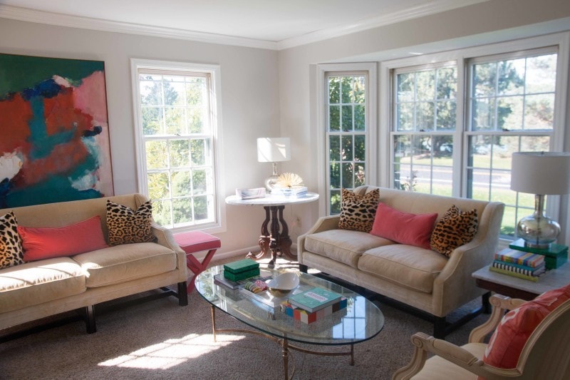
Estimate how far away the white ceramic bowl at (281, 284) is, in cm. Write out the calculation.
Opposite edges: (269, 291), (299, 276)
Actual size: about 22.0 cm
Apparent size = sqrt((299 - 269)^2 + (291 - 276)^2) = 34 px
Focal length: about 450 px
Depth = focal length * actual size / apparent size = 450 * 22.0 / 34 = 291.2 cm
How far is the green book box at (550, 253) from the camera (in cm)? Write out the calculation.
Opposite edges: (509, 247), (568, 255)
Actual size: about 40.0 cm
Apparent size = sqrt((568 - 509)^2 + (255 - 247)^2) = 60 px
Depth = focal length * actual size / apparent size = 450 * 40.0 / 60 = 300.0 cm
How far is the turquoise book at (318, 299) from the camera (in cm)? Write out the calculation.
Opposite edges: (288, 300), (342, 296)
Actual size: about 31.3 cm
Apparent size = sqrt((342 - 288)^2 + (300 - 296)^2) = 54 px
Depth = focal length * actual size / apparent size = 450 * 31.3 / 54 = 260.8 cm
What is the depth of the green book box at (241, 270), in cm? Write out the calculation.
Opposite edges: (223, 274), (259, 265)
Actual size: about 26.0 cm
Apparent size = sqrt((259 - 223)^2 + (274 - 265)^2) = 37 px
Depth = focal length * actual size / apparent size = 450 * 26.0 / 37 = 316.2 cm
